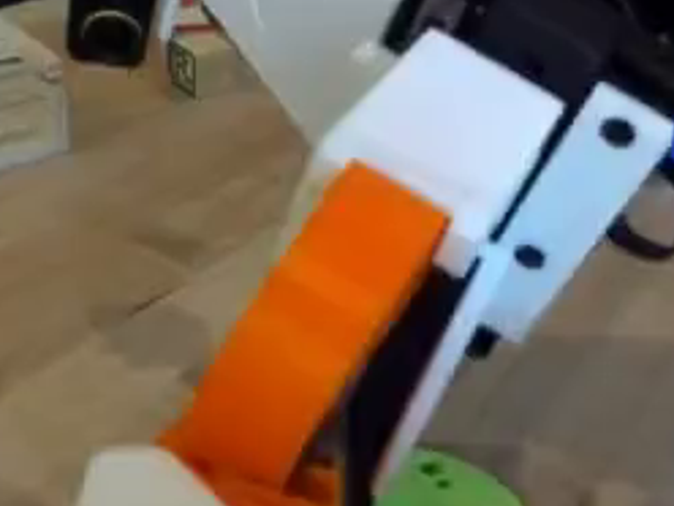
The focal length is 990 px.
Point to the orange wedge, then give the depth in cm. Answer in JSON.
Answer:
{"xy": [303, 330], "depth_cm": 14.8}

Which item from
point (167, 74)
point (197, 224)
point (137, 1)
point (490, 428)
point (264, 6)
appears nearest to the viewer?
point (264, 6)

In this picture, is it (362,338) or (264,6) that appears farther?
(264,6)

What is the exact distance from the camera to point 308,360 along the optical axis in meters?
0.146

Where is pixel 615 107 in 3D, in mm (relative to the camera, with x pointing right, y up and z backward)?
(56, 29, -201)

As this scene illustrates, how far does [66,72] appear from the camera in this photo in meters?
0.645

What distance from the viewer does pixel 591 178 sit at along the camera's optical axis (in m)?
0.210

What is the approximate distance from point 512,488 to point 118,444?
0.505 feet

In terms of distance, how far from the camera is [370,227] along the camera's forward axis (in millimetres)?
157

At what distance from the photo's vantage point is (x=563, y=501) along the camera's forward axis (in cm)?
37.7

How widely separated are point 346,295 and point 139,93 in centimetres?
50.7

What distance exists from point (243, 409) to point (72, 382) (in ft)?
0.906

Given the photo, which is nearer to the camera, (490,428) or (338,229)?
(338,229)

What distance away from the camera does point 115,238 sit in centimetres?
49.6

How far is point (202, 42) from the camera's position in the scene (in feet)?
2.061

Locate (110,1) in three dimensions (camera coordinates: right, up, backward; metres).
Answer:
(-0.071, 0.079, -0.319)

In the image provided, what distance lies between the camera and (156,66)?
2.177ft

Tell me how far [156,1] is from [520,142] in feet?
0.566
